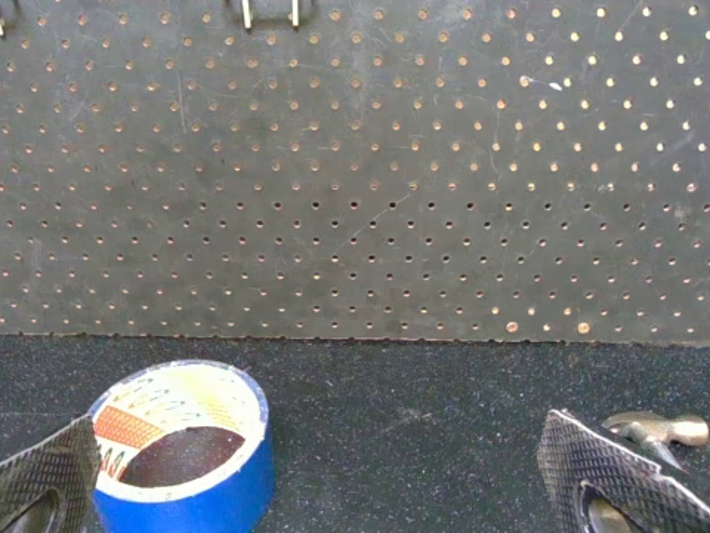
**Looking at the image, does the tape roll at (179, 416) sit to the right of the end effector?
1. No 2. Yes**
1

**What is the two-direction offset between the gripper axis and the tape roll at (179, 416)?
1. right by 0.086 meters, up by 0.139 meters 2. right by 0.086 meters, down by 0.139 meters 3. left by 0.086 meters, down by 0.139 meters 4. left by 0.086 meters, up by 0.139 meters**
3

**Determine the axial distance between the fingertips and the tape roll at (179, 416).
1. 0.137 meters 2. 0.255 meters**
1

